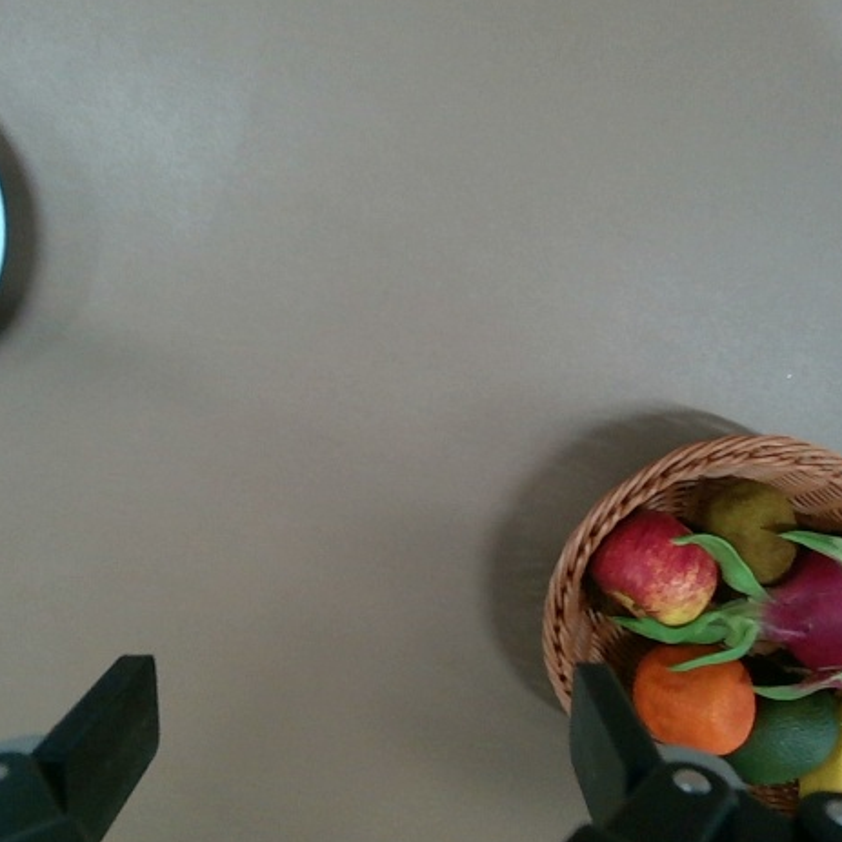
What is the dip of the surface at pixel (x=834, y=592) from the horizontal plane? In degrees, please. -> Approximately 50°.
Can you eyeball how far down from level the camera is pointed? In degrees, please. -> Approximately 79°.
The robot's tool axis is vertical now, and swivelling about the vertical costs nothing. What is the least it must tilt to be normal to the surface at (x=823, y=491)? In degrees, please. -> Approximately 60°.
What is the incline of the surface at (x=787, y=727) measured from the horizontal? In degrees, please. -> Approximately 20°.
